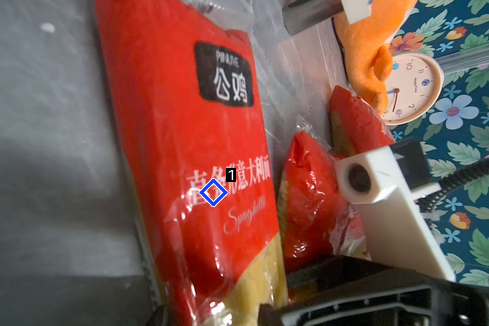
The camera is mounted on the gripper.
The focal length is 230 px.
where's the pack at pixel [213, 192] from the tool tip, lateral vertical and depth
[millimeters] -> 0 mm left / 45 mm up / 20 mm forward
